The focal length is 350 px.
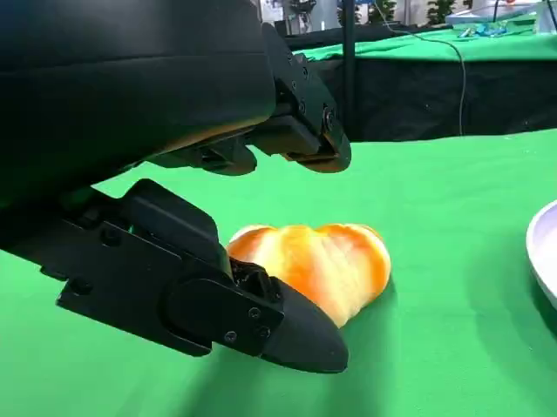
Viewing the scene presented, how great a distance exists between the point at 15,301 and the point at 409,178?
364 mm

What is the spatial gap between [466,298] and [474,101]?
654mm

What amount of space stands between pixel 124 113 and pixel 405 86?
0.755 metres

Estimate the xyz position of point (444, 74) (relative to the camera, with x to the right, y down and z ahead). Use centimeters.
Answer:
(34.0, -27.6, 69.3)

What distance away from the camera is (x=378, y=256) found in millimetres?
193

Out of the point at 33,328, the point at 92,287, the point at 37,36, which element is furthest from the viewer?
the point at 33,328

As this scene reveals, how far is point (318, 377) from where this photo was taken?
0.538 ft

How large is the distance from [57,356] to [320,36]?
877 millimetres

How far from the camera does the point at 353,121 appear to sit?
755 millimetres

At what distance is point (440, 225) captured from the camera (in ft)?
0.887

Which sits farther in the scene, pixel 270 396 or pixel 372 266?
pixel 372 266

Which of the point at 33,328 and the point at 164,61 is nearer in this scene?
the point at 164,61

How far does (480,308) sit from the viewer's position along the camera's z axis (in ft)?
0.617

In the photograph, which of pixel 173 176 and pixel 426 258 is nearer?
pixel 426 258

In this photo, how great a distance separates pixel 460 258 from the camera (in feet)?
0.756

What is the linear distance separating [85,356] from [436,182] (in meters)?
0.326

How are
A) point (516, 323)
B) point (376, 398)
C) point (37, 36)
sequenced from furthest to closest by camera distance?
1. point (516, 323)
2. point (376, 398)
3. point (37, 36)

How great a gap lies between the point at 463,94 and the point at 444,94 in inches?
1.52

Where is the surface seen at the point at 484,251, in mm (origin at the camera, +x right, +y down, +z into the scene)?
(142, 30, 234)

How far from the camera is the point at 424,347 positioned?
0.559 ft

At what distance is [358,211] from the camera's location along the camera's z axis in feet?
1.025

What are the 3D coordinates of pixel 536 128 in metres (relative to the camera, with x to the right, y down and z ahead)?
(0.544, -0.170, 0.710)

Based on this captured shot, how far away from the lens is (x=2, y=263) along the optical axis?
0.311m
